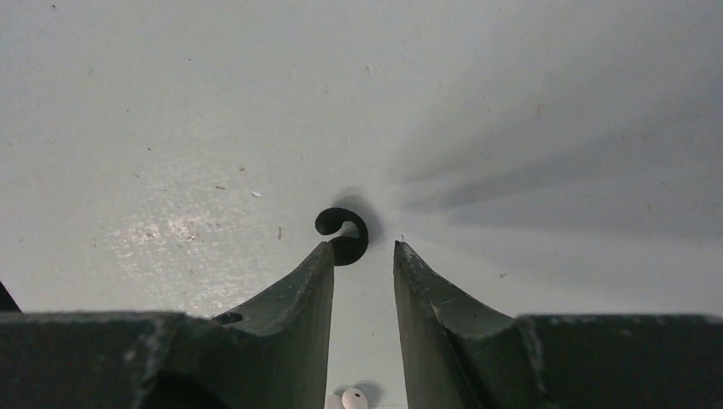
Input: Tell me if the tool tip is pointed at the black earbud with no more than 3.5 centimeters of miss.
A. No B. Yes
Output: B
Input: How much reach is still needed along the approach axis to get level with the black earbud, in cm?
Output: 1.2 centimeters
